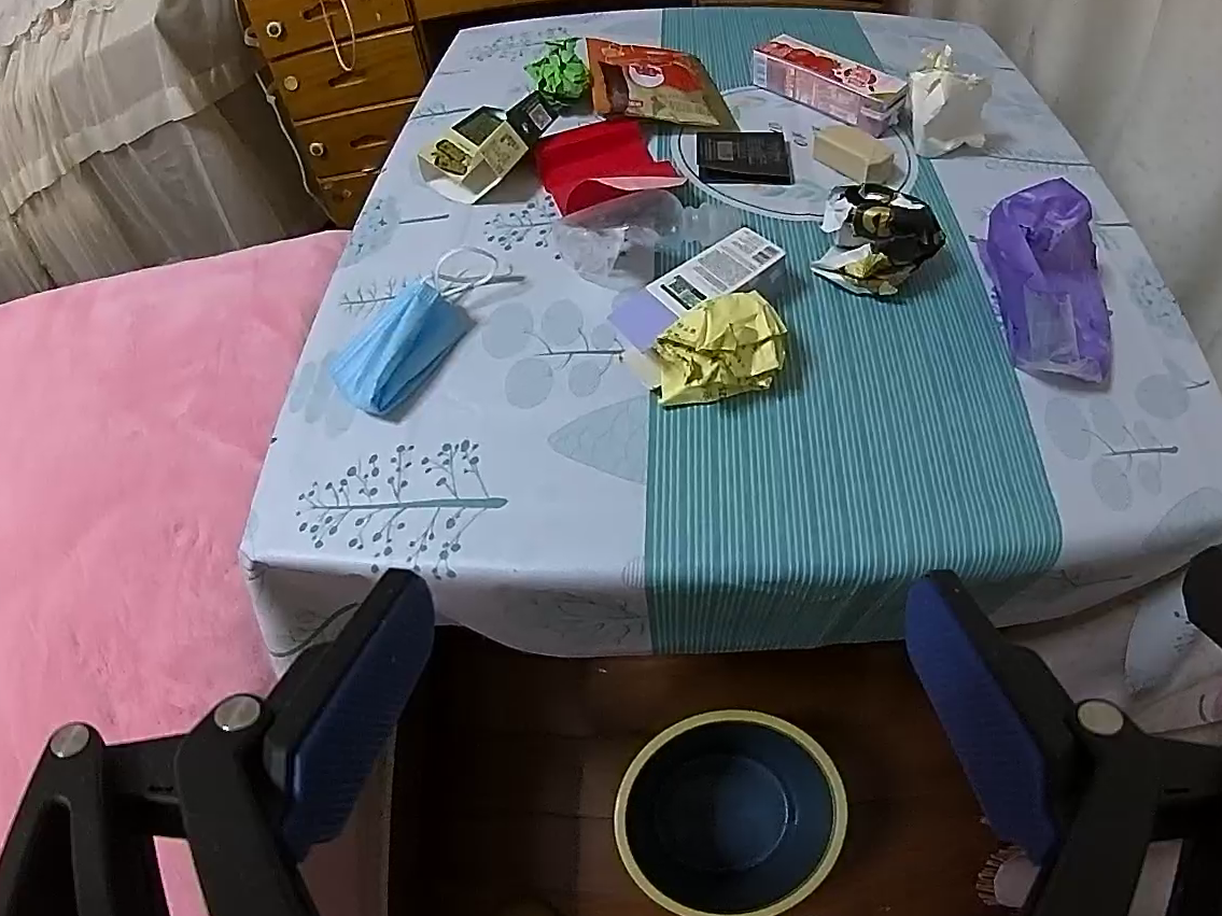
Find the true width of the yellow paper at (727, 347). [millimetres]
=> About 70 mm.
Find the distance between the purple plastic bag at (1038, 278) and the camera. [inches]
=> About 12.3 in.
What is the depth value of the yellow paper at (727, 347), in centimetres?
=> About 33.5 cm.
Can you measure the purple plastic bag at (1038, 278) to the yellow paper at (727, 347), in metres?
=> About 0.176 m.
